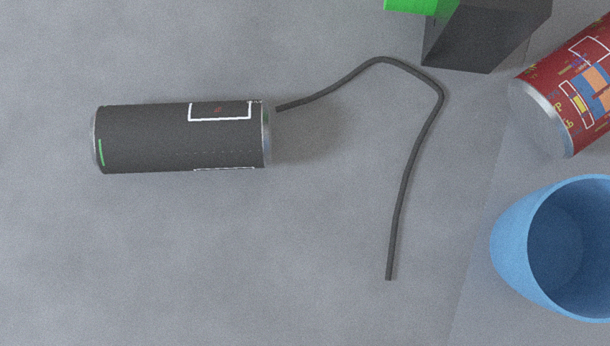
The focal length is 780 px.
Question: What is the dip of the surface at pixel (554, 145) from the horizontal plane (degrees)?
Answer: 90

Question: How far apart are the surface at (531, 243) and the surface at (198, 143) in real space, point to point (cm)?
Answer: 27

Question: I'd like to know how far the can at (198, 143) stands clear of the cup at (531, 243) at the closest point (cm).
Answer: 18

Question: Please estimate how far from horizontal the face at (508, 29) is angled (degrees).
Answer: 90

